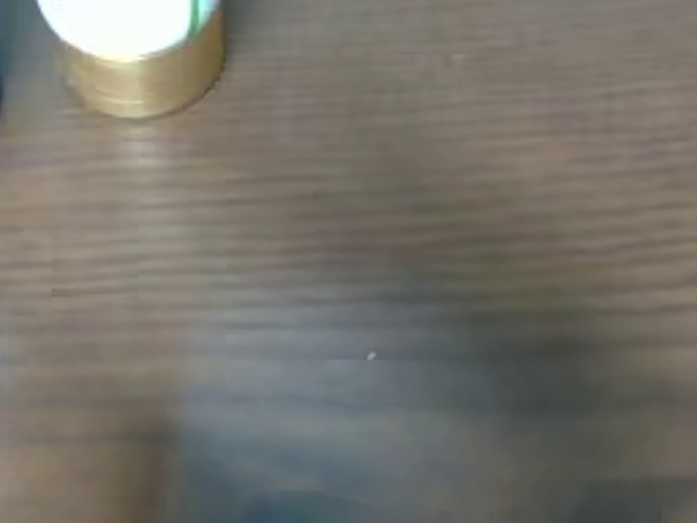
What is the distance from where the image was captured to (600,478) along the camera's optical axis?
19.6 cm

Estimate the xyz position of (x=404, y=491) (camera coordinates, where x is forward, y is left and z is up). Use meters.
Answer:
(0.190, -0.011, -0.049)

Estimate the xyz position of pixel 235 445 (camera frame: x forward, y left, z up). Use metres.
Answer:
(0.192, 0.025, -0.040)

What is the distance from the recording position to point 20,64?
245 mm

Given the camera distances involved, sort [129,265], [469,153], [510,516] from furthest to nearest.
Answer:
1. [469,153]
2. [129,265]
3. [510,516]

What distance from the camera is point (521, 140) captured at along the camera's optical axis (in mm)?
243

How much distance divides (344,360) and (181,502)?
0.161ft

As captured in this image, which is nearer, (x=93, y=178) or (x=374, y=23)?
(x=93, y=178)

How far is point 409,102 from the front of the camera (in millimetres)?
247

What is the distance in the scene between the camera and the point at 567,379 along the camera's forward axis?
0.680ft

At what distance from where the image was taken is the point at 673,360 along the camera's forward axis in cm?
21.2

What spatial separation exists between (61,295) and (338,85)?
3.81 inches

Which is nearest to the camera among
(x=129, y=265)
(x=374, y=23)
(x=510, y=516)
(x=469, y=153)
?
(x=510, y=516)

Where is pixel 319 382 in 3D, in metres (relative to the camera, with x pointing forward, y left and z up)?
(0.202, 0.007, -0.028)

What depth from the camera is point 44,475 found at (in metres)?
0.185

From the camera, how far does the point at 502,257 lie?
0.733 feet

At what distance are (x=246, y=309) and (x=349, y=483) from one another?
48 mm

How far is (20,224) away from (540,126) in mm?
139

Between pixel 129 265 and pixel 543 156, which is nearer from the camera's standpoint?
pixel 129 265

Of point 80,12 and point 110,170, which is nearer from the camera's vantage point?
point 80,12

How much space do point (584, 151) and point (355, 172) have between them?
0.060 meters

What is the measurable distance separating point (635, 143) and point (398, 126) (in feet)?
0.202

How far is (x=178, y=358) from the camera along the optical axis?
20.2 centimetres
